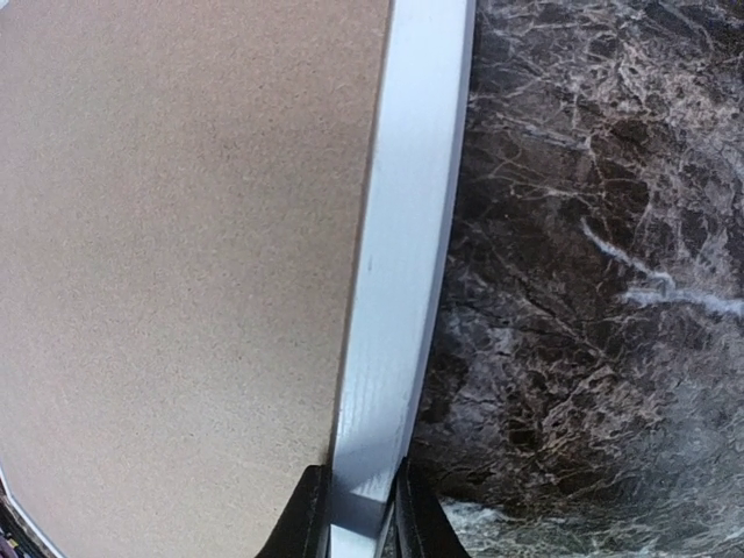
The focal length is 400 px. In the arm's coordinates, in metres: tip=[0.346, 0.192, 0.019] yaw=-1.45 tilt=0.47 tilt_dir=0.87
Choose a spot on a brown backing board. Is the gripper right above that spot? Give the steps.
Brown backing board: pixel (184, 140)
Going straight down, the gripper lands at: (363, 481)
Error right in the image: about -0.054 m
Error up in the image: about 0.091 m
Image right, in the arm's axes = (cos(yaw), sin(yaw)) = (cos(-1.45), sin(-1.45)) = (0.121, -0.993)
Image up, in the arm's axes = (-sin(yaw), cos(yaw)) = (0.993, 0.121)
Move = error right * image right + error up * image up = -0.054 * (0.121, -0.993) + 0.091 * (0.993, 0.121) = (0.084, 0.065) m
New position = tip + move = (0.346, 0.192) + (0.084, 0.065) = (0.430, 0.257) m
Distance to move = sqrt(0.084^2 + 0.065^2) = 0.106 m
Lined up (within 0.02 m)? 0.106 >= 0.02, so no
